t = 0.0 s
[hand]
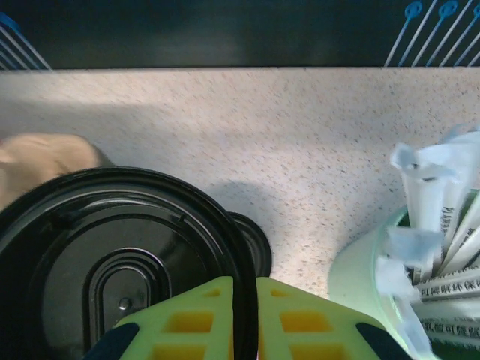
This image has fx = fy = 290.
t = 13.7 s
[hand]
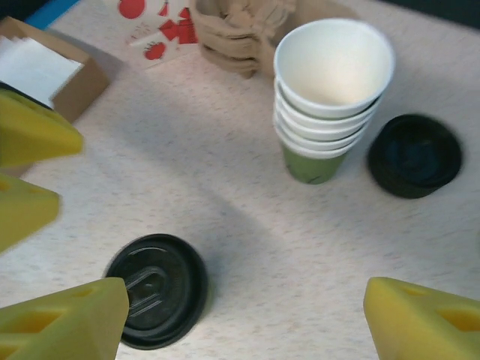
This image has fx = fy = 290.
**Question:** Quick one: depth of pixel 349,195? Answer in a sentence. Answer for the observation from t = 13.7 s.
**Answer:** Relative to the camera, pixel 349,195 sits at a depth of 36.0 cm.

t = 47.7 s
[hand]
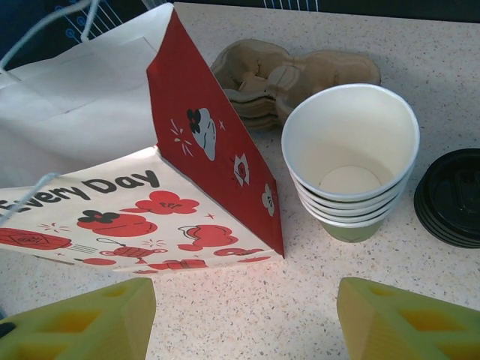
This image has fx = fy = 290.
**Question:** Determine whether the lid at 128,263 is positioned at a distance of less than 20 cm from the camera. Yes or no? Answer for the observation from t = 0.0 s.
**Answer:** Yes

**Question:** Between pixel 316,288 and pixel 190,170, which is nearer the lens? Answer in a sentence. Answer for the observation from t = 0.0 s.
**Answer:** Of pixel 190,170 and pixel 316,288, the camera is closer to pixel 316,288.

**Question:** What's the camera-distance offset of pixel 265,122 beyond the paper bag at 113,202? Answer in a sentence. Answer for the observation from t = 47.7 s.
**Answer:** The distance from the camera to pixel 265,122 exceeds that to the paper bag at 113,202 by 21.2 cm.

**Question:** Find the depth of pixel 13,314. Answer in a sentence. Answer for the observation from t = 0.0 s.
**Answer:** In camera coordinates, pixel 13,314 has a depth of 9.5 cm.

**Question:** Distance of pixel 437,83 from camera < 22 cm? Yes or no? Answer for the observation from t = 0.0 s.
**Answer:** No

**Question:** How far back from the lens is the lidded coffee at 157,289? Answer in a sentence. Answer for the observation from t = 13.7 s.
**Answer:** Relative to the camera, the lidded coffee at 157,289 sits at a depth of 22.3 cm.

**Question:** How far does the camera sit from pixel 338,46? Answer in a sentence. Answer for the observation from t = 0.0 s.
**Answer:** Judging by eye, pixel 338,46 is 38.3 cm from the camera.

